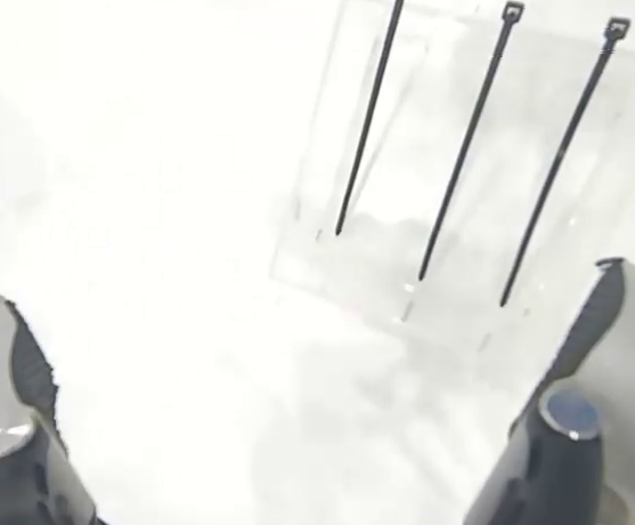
<question>camera to the spot at pixel column 19, row 152 distance pls
In centimetres, please.</question>
<answer>About 25.0 centimetres</answer>
<question>camera to the spot at pixel column 229, row 208 distance pls
In centimetres, please.</question>
<answer>About 22.1 centimetres</answer>
<question>camera to the spot at pixel column 196, row 307 distance pls
In centimetres, please.</question>
<answer>About 23.6 centimetres</answer>
<question>camera to the spot at pixel column 137, row 169 distance pls
In centimetres, please.</question>
<answer>About 23.1 centimetres</answer>
<question>camera to the spot at pixel column 160, row 22 distance pls
In centimetres, please.</question>
<answer>About 21.3 centimetres</answer>
<question>camera to the spot at pixel column 380, row 154 distance pls
In centimetres, please.</question>
<answer>About 19.7 centimetres</answer>
<question>Would the spot at pixel column 353, row 514 be more than 40 centimetres from the camera in this shot?</question>
<answer>No</answer>
